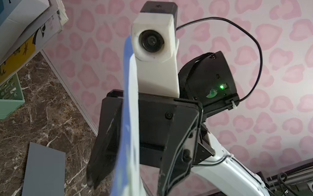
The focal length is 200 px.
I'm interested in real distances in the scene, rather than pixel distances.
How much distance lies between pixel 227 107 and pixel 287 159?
2.036 ft

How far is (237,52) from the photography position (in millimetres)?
647

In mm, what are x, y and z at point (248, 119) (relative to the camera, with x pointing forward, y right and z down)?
(709, 316, 71)

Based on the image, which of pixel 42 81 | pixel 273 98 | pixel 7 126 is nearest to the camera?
pixel 7 126

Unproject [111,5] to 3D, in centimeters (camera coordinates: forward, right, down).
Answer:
(65.3, -15.1, -28.3)

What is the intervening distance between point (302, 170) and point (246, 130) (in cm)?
21.1

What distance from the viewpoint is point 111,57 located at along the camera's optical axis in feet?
2.33

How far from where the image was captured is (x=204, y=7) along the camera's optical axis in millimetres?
620

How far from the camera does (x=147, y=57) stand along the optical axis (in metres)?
0.17

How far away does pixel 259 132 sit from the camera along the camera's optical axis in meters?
0.71

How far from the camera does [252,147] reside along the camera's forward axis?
0.73m

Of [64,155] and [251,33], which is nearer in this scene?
[64,155]

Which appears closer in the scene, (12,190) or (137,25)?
(137,25)

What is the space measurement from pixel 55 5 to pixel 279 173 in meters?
0.83

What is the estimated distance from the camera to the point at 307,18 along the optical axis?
0.59 metres

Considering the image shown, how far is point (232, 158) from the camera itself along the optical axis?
366mm

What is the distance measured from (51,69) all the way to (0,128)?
29.3 cm

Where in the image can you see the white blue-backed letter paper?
(131, 117)
